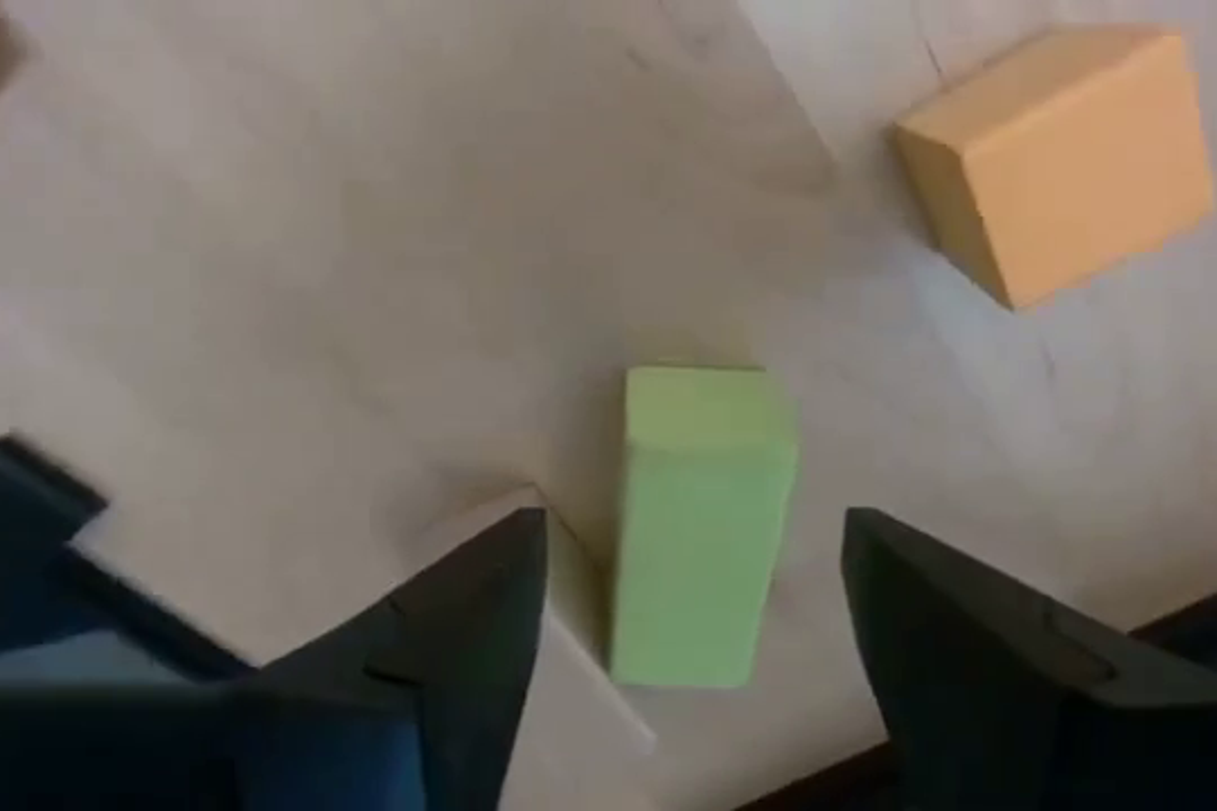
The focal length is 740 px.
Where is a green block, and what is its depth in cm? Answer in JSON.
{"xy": [708, 415], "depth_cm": 13.3}
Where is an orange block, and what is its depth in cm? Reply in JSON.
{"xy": [1055, 149], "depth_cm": 10.1}
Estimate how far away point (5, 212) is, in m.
0.13
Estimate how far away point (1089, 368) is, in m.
0.15
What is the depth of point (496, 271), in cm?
13.8
